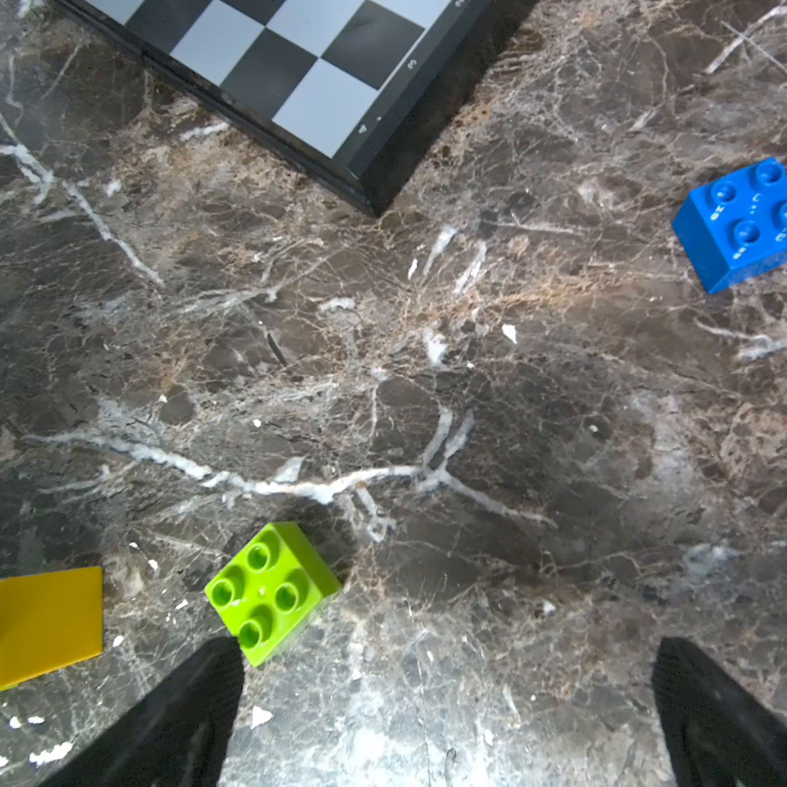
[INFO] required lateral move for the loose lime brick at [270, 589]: Left.
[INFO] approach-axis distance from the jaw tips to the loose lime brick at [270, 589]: 5 cm.
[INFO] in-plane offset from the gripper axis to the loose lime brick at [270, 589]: 6 cm left; 3 cm down.
